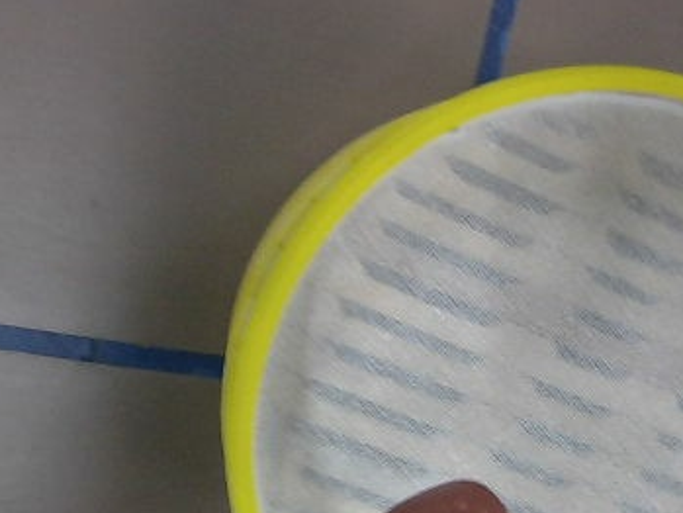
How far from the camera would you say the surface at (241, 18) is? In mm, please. ~368 mm.
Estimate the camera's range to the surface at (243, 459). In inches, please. ~10.4 in.
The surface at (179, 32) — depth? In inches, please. ~14.4 in.
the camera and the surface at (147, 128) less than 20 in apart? Yes.
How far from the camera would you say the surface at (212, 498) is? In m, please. ~0.382 m.
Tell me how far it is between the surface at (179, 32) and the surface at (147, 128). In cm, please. ~3.9 cm.
